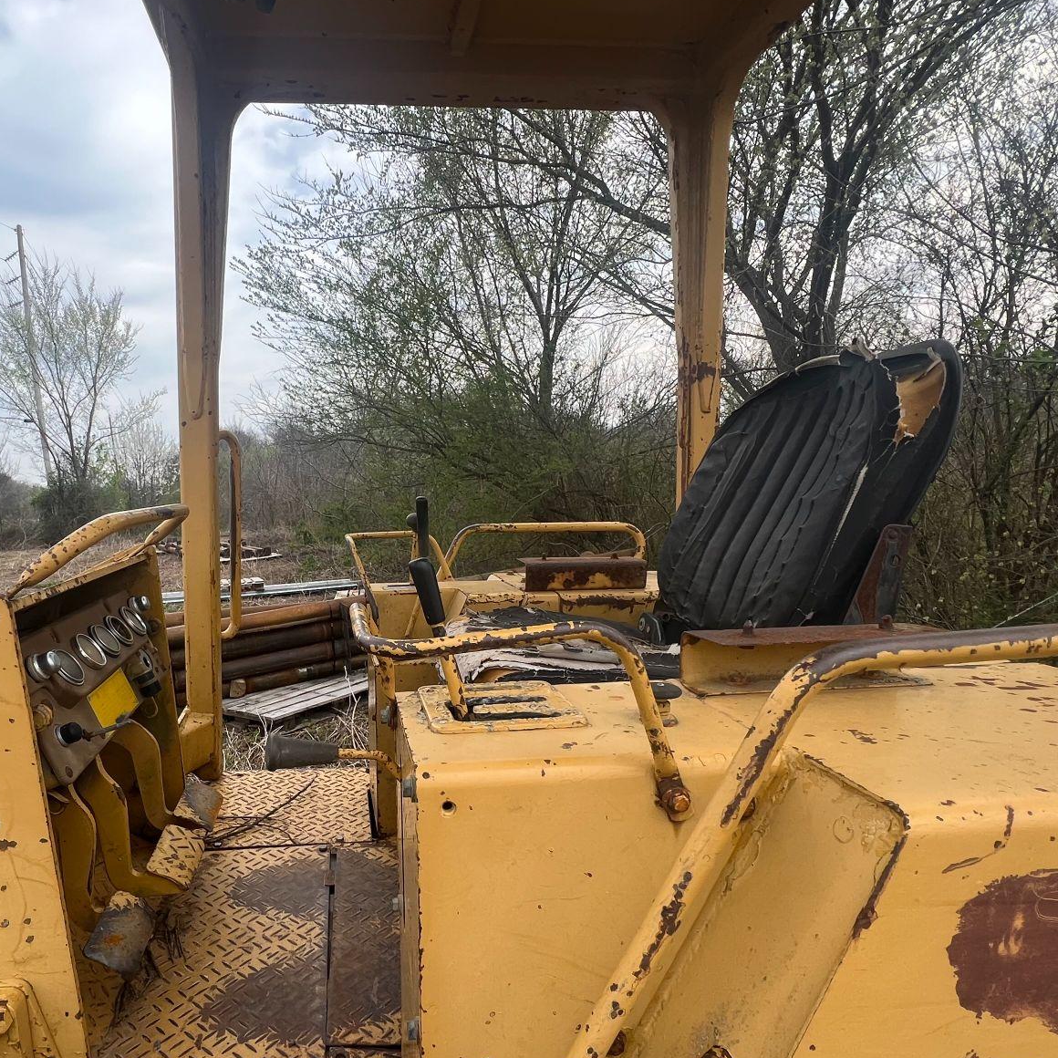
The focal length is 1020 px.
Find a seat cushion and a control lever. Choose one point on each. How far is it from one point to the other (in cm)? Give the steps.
Seat cushion: at (808, 489), depth: about 145.8 cm
Control lever: at (437, 623), depth: about 144.6 cm
Difference in the image plane: about 56.3 cm
Depth difference = 145.8 - 144.6 = 1.2 cm
Total distance = sqrt(difference in the image plane^2 + depth difference^2) = sqrt(56.3^2 + 1.2^2) = 56.3 cm
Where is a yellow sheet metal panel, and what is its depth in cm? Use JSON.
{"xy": [518, 934], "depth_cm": 90.1}
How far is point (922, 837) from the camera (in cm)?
73.8
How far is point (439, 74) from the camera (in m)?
1.62
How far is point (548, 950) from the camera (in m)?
0.91
